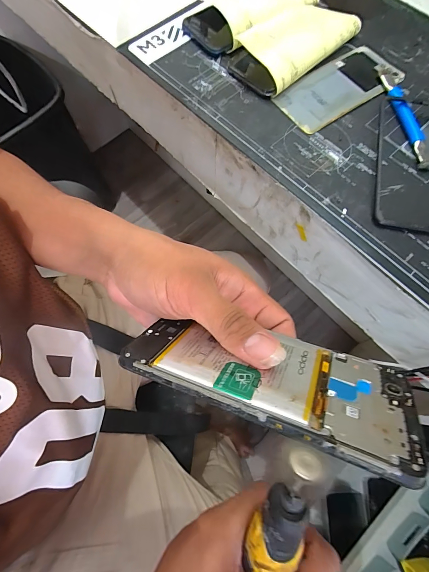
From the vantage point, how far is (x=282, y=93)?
0.340 metres

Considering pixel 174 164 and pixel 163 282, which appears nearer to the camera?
pixel 163 282

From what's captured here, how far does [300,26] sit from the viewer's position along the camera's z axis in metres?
0.344

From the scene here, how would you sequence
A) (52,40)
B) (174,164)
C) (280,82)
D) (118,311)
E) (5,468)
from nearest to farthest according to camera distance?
(5,468) < (280,82) < (118,311) < (52,40) < (174,164)

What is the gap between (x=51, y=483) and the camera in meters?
0.273

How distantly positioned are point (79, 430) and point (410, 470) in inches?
11.17

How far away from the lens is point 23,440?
231 millimetres

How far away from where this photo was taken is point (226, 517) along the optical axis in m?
0.167

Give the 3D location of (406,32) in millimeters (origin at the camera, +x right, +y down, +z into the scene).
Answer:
(244, -322, 375)

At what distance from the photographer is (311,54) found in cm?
33.8

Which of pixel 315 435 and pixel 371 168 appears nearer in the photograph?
pixel 315 435

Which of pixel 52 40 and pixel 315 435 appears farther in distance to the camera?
pixel 52 40

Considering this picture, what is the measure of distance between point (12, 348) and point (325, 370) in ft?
0.706

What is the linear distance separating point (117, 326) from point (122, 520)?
9.34 inches

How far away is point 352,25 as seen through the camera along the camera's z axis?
35.8cm

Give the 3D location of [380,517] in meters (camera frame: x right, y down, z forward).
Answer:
(0.341, 0.472, 0.609)

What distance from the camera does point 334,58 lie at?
0.359m

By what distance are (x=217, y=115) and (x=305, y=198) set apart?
14.2 cm

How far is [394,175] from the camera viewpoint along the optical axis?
12.07 inches

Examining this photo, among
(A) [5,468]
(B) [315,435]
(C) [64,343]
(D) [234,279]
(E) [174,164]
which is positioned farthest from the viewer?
(E) [174,164]

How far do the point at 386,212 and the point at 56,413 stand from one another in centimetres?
35.2

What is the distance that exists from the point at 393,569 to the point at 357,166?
680mm

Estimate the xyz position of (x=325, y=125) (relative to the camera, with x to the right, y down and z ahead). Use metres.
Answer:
(0.123, -0.178, 0.328)
